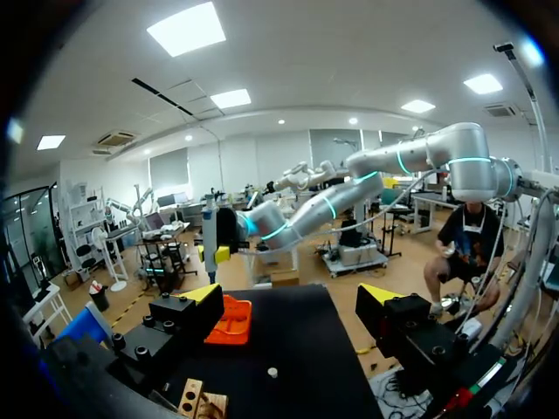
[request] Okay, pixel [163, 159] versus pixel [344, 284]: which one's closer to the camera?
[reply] pixel [344, 284]
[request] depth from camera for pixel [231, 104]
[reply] 267 centimetres
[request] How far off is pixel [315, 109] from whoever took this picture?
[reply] 329 centimetres
